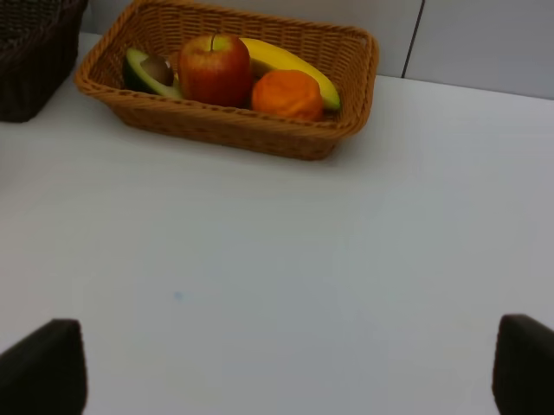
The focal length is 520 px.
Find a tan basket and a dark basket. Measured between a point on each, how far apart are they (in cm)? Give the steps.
Tan basket: pixel (226, 130), depth: about 53.1 cm
Dark basket: pixel (35, 52), depth: about 52.3 cm
Offset in the image plane: about 20.3 cm
Depth offset = 53.1 - 52.3 = 0.8 cm
Distance = sqrt(offset in the image plane^2 + depth offset^2) = sqrt(20.3^2 + 0.8^2) = 20.3 cm
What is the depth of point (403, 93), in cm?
65.5
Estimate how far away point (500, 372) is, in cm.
11.0
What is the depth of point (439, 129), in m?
0.610
